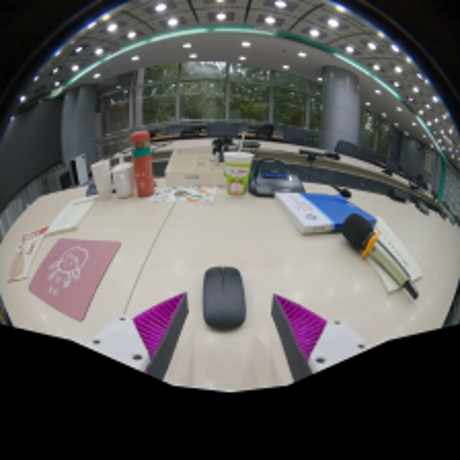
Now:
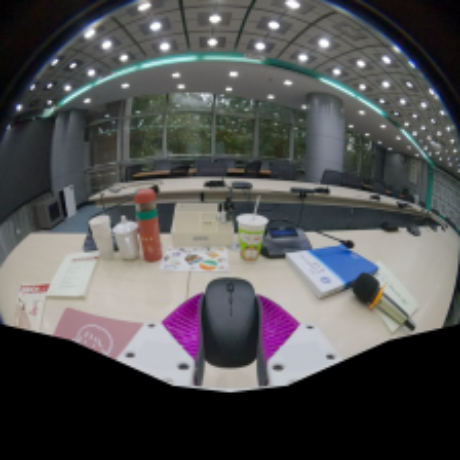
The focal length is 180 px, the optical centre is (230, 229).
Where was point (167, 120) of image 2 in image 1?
[181, 88]
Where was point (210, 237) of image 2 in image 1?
[201, 175]
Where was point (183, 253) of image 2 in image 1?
[174, 190]
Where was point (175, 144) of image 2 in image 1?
[190, 111]
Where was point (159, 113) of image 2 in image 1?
[172, 82]
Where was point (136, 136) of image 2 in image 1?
[149, 105]
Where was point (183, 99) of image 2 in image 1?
[197, 68]
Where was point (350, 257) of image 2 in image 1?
[345, 205]
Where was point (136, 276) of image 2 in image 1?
[126, 208]
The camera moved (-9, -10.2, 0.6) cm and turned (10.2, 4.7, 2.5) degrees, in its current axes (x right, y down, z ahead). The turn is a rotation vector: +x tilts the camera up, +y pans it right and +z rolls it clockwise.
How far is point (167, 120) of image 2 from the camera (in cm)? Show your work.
Match in image 1: (181, 88)
Lens distortion: too large to triangulate
Estimated depth ≈ 415.2 cm
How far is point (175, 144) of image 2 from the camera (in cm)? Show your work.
Match in image 1: (190, 111)
Lens distortion: too large to triangulate
Estimated depth ≈ 452.0 cm
